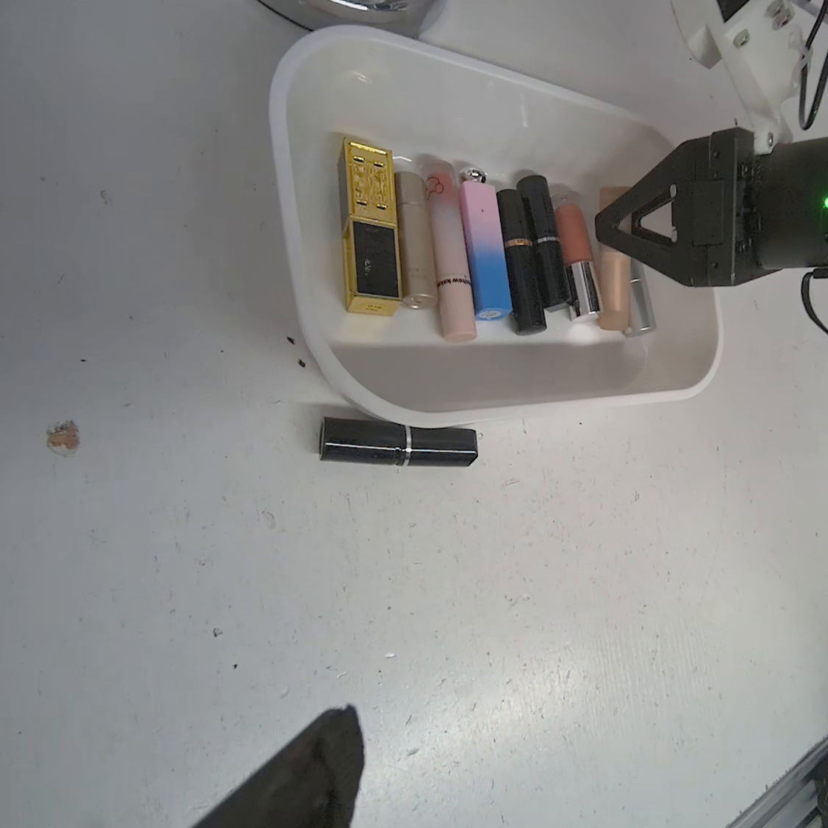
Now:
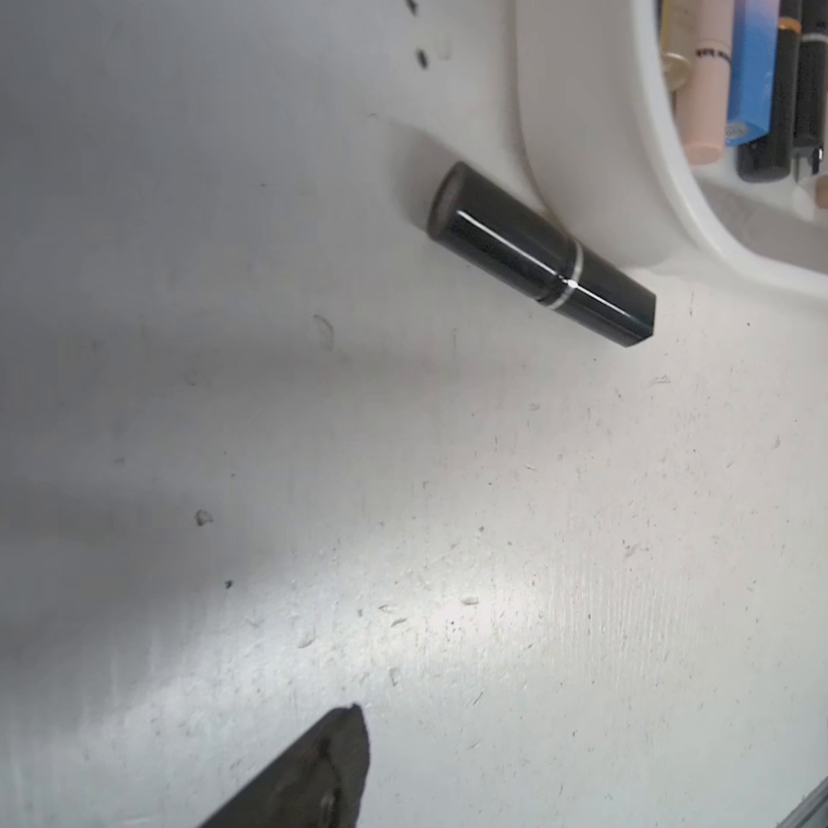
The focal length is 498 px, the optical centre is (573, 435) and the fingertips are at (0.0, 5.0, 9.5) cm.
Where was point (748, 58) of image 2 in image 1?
[481, 274]
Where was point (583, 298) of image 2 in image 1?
[421, 454]
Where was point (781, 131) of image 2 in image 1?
[524, 305]
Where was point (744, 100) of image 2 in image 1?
[484, 299]
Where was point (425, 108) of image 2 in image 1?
[308, 387]
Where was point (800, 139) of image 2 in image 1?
[551, 302]
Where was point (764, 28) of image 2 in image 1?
[492, 253]
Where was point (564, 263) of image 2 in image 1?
[401, 440]
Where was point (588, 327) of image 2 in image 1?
[439, 466]
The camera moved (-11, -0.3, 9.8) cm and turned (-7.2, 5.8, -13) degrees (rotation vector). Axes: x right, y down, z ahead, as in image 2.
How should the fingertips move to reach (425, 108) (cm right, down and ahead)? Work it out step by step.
In image 1: (308, 387)
Lens distortion: small
With the camera's turn undone = (308, 387) rotated by (7.2, -5.8, 13) degrees = (258, 248)
Shift in x = 258 - 425 = -167 px
Pixels from centre = 258 - 573 = -315 px
Depth = (focal length * move right - pixels from centre * move ahead) / shift = (498 * (-11) - (-315) * 9.8) / (-167) = (-5478 - (-3087)) / (-167) = -2391 / (-167) = 14.3 cm
Right of the camera: about -4.3 cm
Down from the camera: about -8.9 cm
Offset = (right, down, depth) - fingertips = (-4.3, -8.9, 14.3) - (0.0, 5.0, 9.5) = (-4.3, -13.9, 4.8) cm
Between the fingers? no
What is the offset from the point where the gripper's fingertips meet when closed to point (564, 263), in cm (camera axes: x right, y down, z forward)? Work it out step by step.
In image 1: (401, 440)
Lens distortion: small
With the camera's turn undone = (401, 440) rotated by (7.2, -5.8, 13) degrees = (351, 330)
Shift in x = 351 - 564 = -213 px
Pixels from centre = 351 - 573 = -222 px
Depth = (focal length * move right - pixels from centre * move ahead) / shift = (498 * (-11) - (-222) * 9.8) / (-213) = (-5478 - (-2175.6)) / (-213) = -3302.4 / (-213) = 15.5 cm
Right of the camera: about -0.3 cm
Down from the camera: about -5.0 cm
Offset = (right, down, depth) - fingertips = (-0.3, -5.0, 15.5) - (0.0, 5.0, 9.5) = (-0.3, -10.0, 6.0) cm
Between the fingers? no
